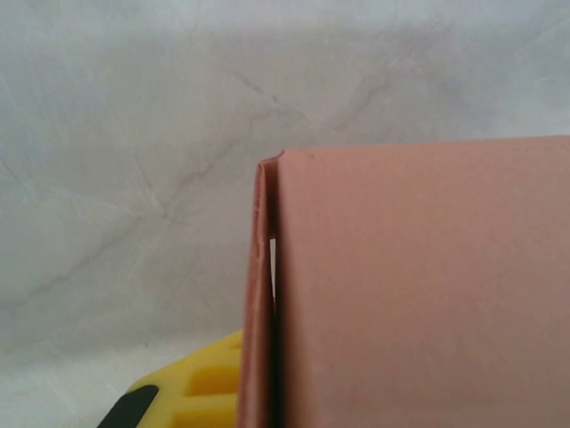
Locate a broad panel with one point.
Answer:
[419, 285]

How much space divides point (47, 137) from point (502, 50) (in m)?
0.23

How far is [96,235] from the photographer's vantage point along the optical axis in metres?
0.13

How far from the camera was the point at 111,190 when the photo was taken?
0.13 meters

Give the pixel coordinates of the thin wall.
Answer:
(258, 303)

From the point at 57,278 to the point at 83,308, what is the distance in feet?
0.05

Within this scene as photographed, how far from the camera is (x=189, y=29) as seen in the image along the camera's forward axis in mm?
151

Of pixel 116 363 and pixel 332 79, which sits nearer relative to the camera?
pixel 116 363

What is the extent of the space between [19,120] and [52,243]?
0.05 m

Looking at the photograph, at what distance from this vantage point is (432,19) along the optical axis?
0.19 m

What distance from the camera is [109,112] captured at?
0.14 m

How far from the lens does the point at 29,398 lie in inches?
4.66

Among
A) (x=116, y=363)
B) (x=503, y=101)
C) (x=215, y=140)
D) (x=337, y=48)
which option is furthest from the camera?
(x=503, y=101)

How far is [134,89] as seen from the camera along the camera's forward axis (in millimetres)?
142

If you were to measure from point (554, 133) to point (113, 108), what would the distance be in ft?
0.76

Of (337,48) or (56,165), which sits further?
(337,48)

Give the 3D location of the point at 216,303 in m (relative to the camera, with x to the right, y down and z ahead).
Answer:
(-0.025, 0.035, 0.138)

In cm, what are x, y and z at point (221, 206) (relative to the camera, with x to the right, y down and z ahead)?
(-2.4, -0.4, 14.4)

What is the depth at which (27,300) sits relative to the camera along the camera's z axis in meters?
0.12
